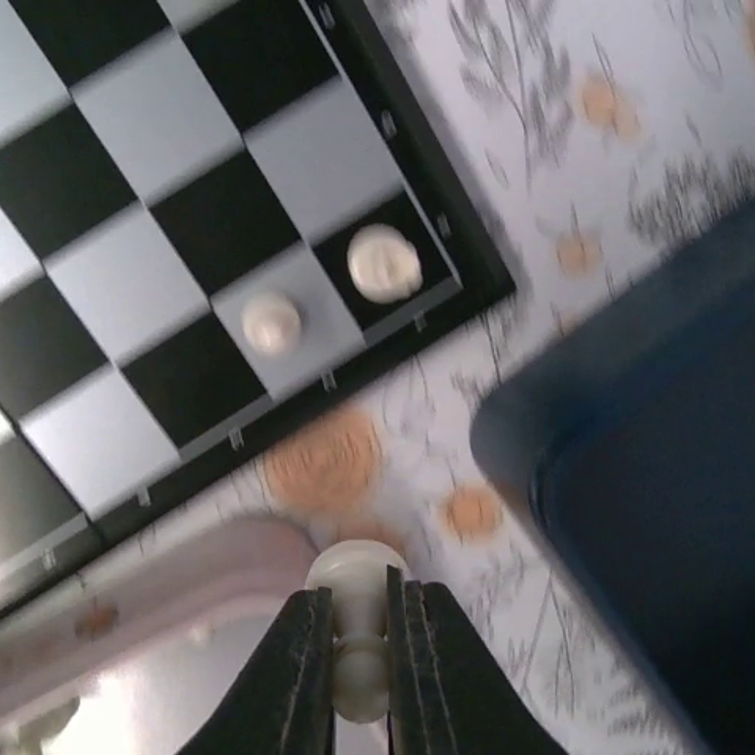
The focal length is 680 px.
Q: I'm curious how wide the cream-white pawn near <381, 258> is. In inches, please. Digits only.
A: 0.7
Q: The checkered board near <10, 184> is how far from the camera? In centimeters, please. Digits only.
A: 17.4
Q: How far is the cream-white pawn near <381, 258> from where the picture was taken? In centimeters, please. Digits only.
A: 18.8
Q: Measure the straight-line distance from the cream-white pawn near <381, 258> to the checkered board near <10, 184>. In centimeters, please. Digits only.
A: 9.9
